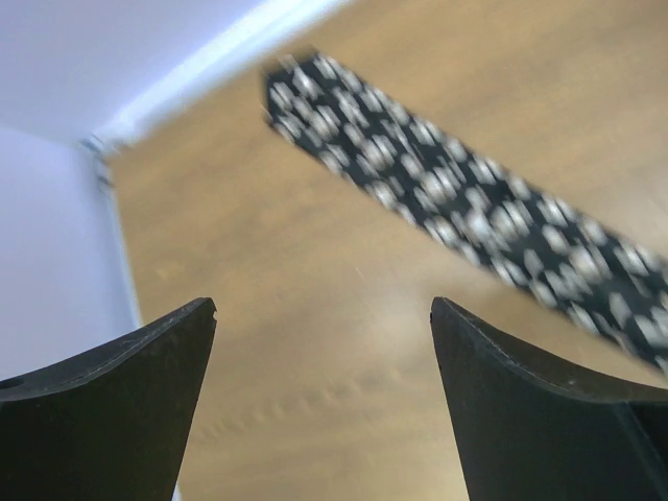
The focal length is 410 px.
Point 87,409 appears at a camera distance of 0.076 m.
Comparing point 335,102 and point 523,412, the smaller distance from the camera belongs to point 523,412.
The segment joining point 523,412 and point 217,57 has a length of 0.420 m.
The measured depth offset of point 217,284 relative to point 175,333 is 0.265 m.
